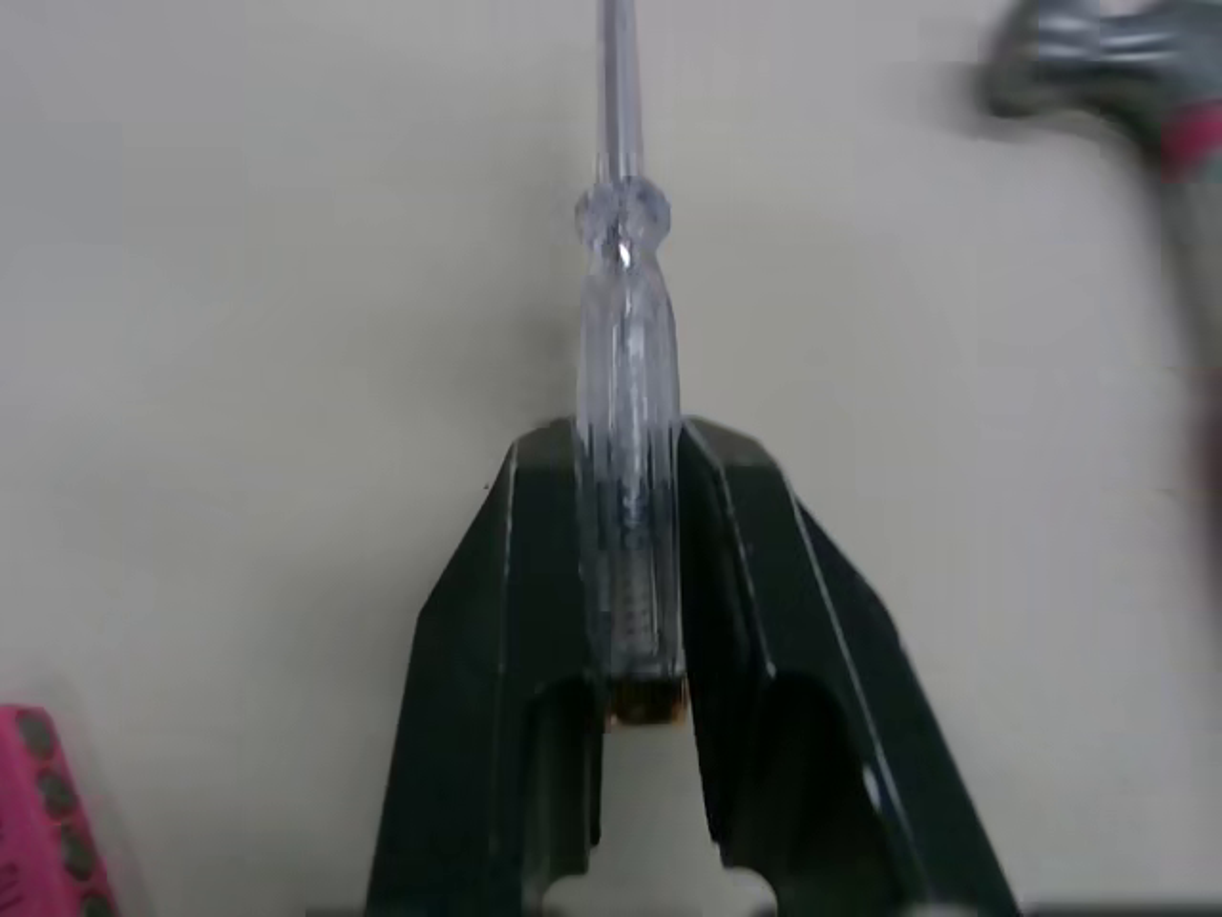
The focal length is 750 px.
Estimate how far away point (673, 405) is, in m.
0.09
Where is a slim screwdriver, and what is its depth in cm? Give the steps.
Pixel: (627, 344)
Edges: (578, 363), (676, 361)
Apparent span = sqrt((676 - 578)**2 + (363 - 361)**2) = 98 px
Actual span ~ 1.3 cm
Distance = focal length * actual span / apparent span = 750 * 1.3 / 98 = 9.9 cm
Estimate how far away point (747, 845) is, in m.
0.07
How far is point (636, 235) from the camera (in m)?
0.10
